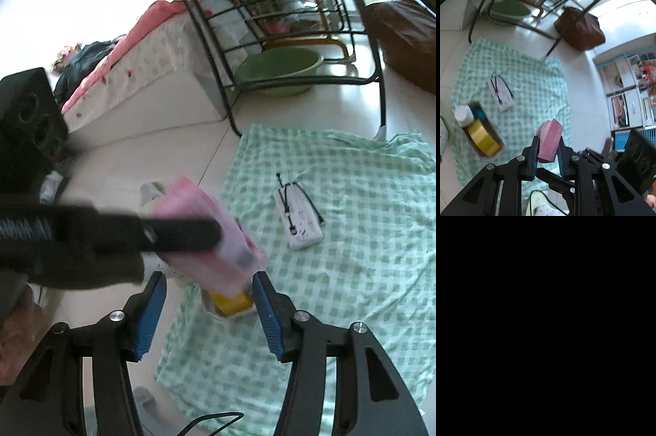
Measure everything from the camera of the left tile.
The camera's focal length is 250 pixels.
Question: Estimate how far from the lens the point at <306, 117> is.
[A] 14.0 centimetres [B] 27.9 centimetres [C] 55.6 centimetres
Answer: C

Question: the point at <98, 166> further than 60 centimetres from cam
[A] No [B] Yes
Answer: B

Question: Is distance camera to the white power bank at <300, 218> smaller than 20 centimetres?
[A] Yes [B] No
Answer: B

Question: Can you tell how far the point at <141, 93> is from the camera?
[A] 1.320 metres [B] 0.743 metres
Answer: B

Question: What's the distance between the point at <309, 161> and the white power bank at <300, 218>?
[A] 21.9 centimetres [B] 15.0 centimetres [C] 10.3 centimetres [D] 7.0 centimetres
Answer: B

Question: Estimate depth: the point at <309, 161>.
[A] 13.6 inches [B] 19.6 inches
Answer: B

